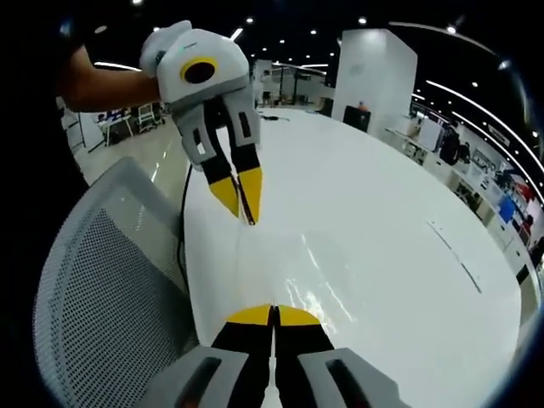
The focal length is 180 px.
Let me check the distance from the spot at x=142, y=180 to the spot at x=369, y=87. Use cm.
approx. 282.9 cm
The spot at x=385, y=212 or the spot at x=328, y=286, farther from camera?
the spot at x=385, y=212
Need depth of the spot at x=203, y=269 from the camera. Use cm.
approx. 23.9 cm
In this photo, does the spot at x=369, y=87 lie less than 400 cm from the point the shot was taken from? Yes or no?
yes
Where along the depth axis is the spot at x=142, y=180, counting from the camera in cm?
approx. 25.0 cm
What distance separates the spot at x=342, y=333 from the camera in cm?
approx. 18.1 cm
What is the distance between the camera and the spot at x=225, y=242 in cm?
approx. 28.1 cm
